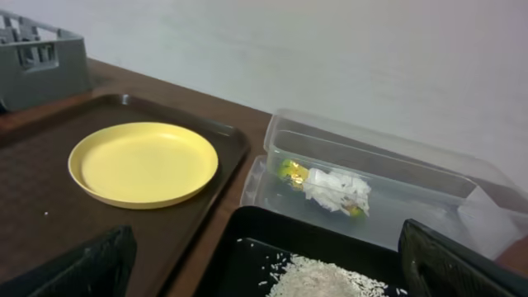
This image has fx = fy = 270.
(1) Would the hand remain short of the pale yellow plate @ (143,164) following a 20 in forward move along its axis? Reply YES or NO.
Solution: NO.
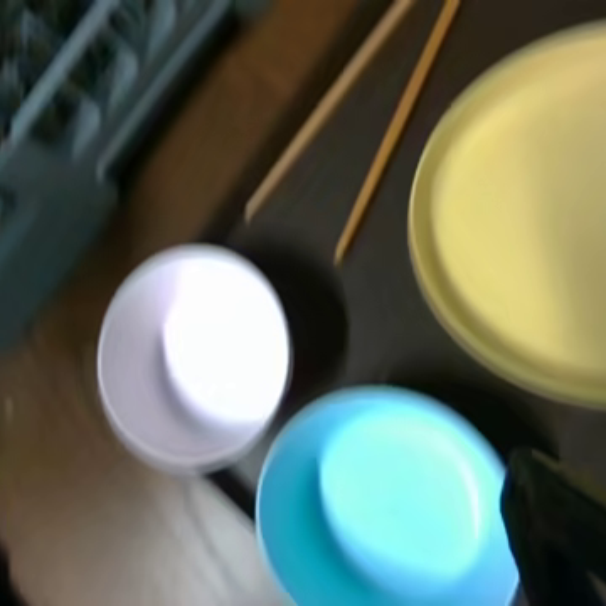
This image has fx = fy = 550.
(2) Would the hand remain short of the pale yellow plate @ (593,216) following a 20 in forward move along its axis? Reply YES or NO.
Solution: NO.
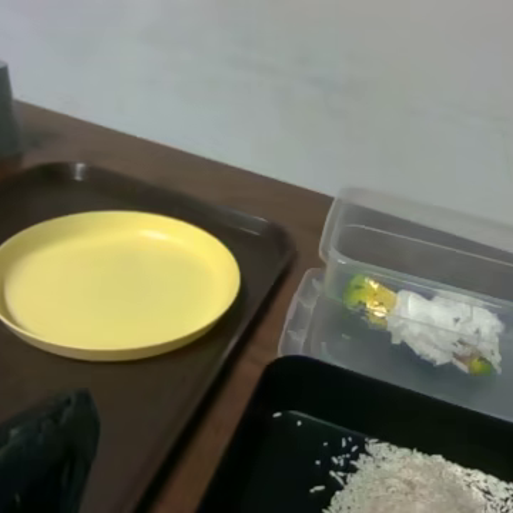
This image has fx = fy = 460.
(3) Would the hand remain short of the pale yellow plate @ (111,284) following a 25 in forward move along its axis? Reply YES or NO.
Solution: NO.
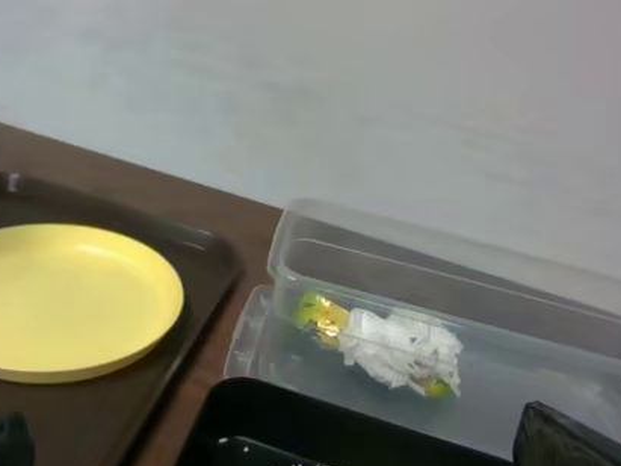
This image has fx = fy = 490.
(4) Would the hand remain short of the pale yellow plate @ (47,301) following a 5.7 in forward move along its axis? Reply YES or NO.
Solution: YES.
